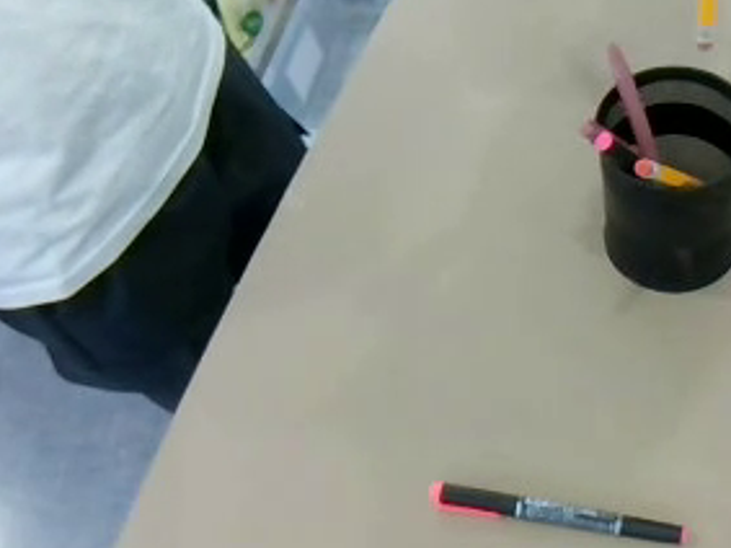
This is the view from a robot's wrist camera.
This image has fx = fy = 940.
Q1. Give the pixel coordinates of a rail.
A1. There isn't a rail in this view.

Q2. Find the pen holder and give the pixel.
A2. [678, 200]

